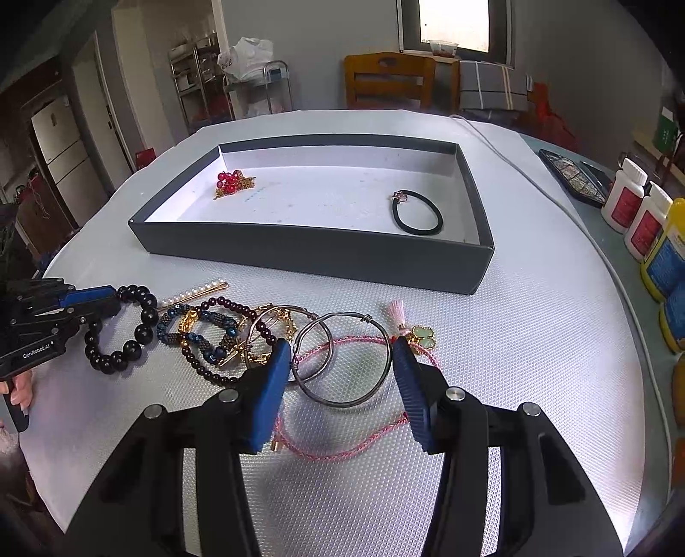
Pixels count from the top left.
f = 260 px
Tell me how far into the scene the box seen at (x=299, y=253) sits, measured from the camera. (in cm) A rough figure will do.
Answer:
16 centimeters
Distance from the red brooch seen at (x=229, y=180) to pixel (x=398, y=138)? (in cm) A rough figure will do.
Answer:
19 centimeters
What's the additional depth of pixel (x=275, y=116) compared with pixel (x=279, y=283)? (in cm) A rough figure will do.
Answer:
34 centimeters
